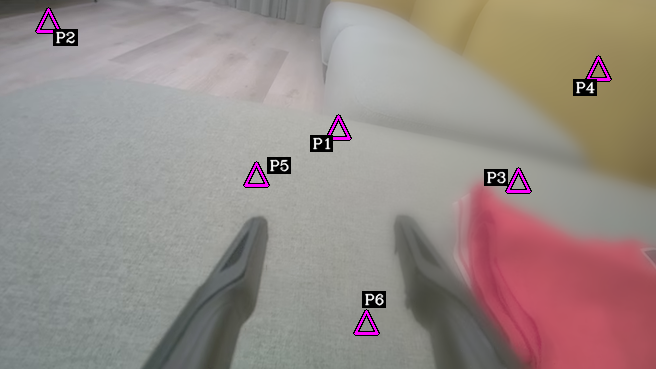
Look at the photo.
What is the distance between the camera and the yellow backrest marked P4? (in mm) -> 769 mm from the camera.
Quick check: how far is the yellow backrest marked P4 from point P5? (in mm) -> Looks like 922 mm.
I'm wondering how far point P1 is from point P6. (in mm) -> Roughly 267 mm in a straight line.
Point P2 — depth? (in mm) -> That's 1776 mm.
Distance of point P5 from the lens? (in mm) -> It's 265 mm away.
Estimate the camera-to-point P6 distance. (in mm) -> Roughly 176 mm from the viewpoint.
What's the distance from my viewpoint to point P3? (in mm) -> 358 mm, roughly.
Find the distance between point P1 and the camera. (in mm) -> Somewhere near 397 mm.
